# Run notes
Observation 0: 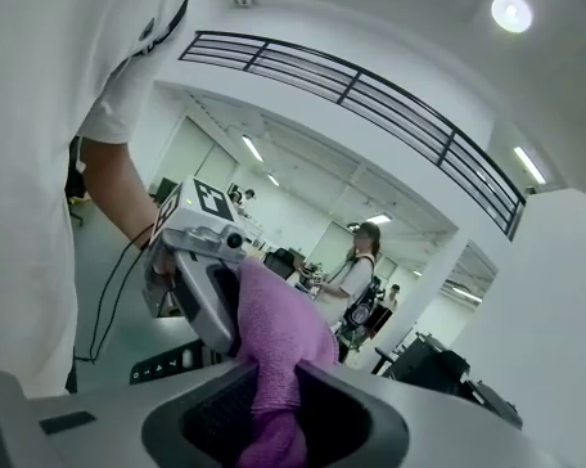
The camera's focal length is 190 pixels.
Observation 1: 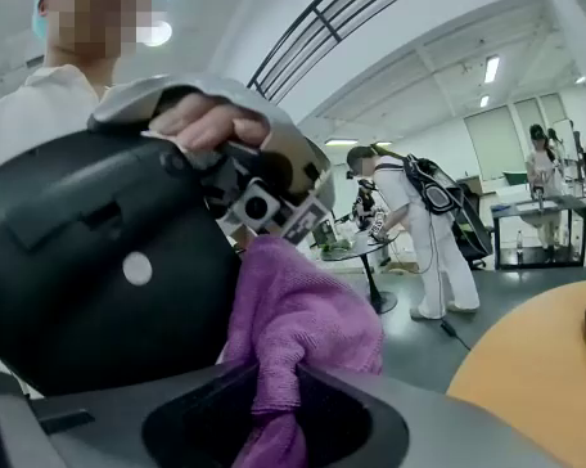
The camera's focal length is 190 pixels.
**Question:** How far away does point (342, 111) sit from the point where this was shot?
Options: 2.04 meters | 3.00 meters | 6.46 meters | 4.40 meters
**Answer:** 3.00 meters

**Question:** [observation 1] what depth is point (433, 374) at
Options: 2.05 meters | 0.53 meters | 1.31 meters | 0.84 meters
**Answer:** 0.84 meters

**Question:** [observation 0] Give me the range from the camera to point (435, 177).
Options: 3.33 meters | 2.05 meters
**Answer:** 2.05 meters

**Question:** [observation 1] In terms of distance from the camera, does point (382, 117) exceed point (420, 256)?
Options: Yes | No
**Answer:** Yes

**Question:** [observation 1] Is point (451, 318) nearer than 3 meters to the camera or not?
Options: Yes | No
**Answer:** Yes

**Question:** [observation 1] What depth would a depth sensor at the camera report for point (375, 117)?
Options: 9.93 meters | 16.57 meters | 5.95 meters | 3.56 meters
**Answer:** 3.56 meters

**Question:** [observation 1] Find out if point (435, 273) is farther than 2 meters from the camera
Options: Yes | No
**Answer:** No

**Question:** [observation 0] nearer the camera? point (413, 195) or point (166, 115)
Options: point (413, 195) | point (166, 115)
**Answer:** point (413, 195)

